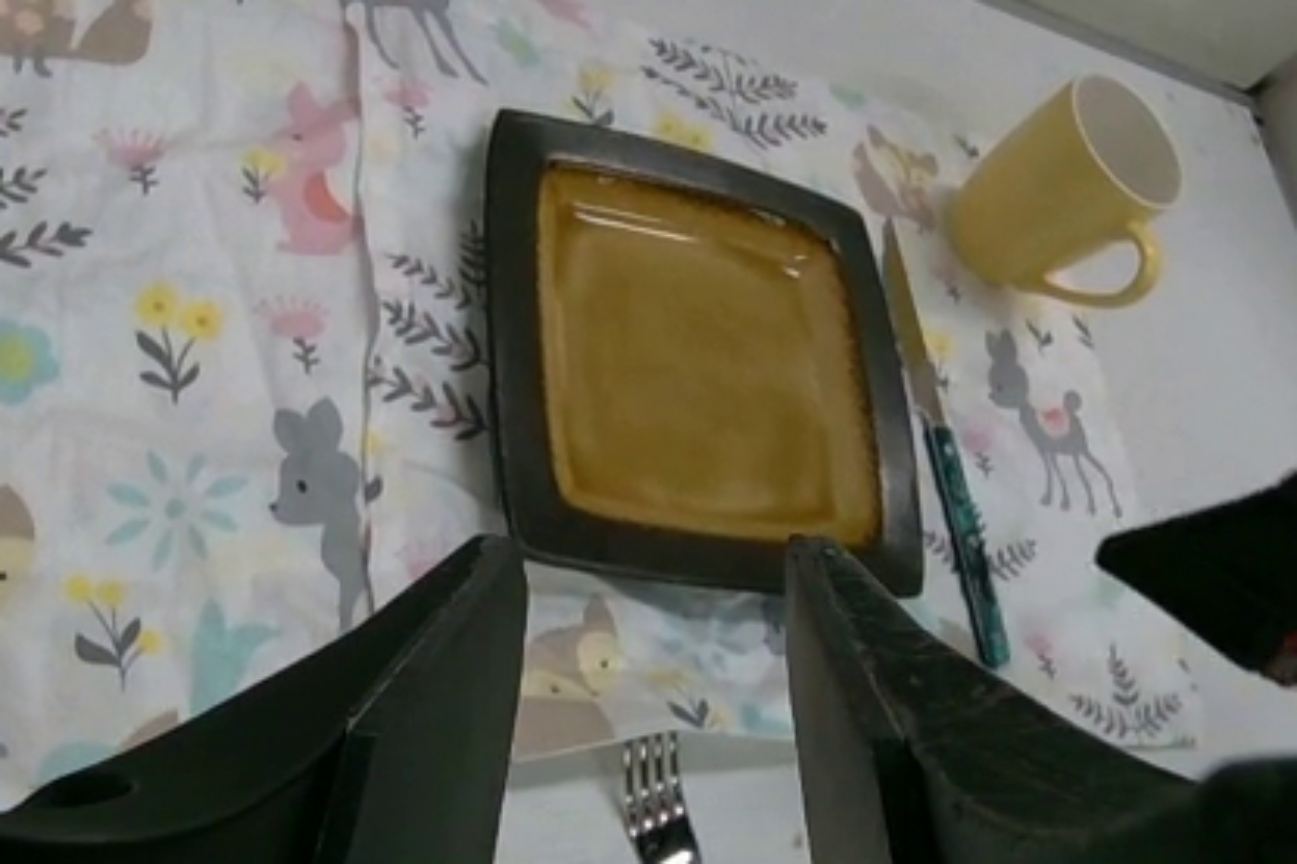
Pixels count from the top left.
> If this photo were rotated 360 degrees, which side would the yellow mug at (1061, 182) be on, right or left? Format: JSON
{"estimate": "right"}
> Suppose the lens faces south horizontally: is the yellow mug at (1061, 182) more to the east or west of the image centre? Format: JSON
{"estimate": "west"}
